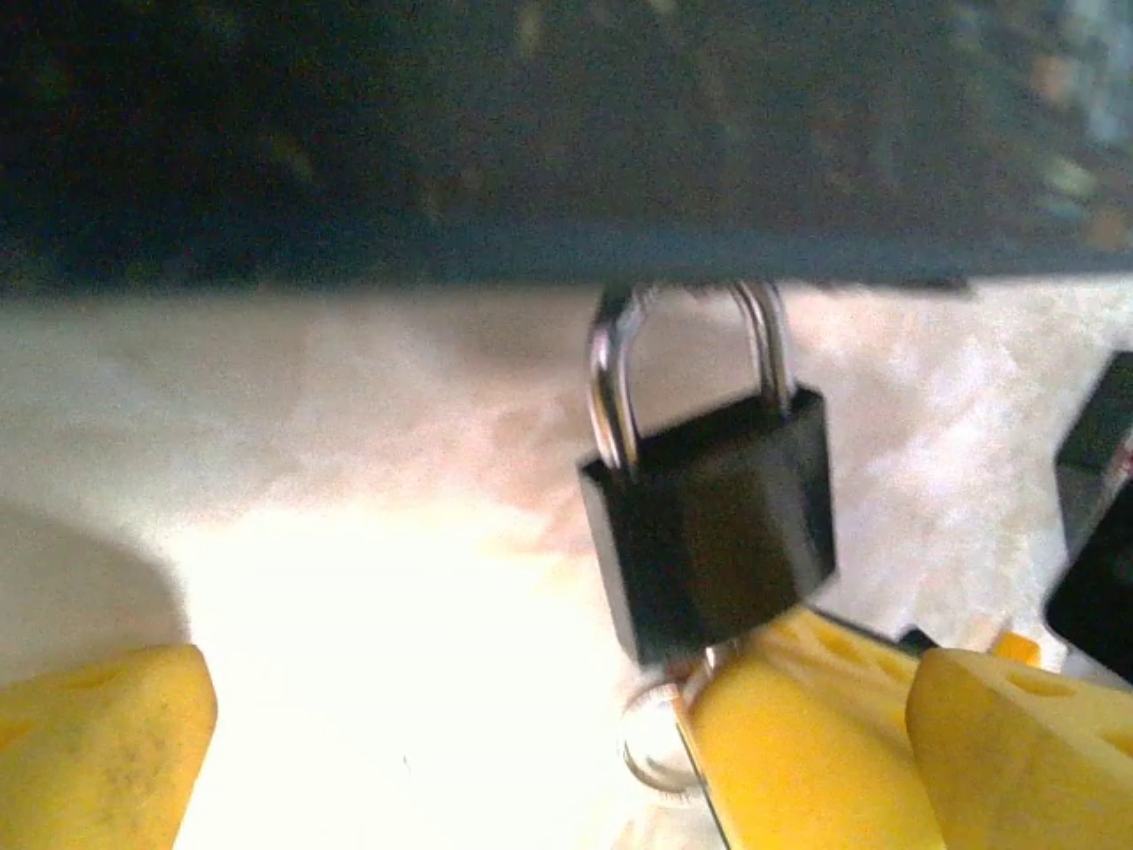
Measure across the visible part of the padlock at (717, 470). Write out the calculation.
Physical size ≈ 3.2 cm
Opposite edges: (582, 481), (827, 462)
Size in the image = √((827 − 582)² + (481 − 462)²) = 246 px
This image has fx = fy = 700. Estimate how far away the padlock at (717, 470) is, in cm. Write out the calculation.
Depth = focal length × physical size ÷ size in the image = 700 × 3.2 ÷ 246 = 9.1 cm
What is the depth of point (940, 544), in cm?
25.4
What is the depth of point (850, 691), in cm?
9.9
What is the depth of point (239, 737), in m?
0.109
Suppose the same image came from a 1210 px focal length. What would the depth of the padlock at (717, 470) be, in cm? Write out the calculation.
Depth = focal length × physical size ÷ size in the image = 1210 × 3.2 ÷ 246 = 15.7 cm
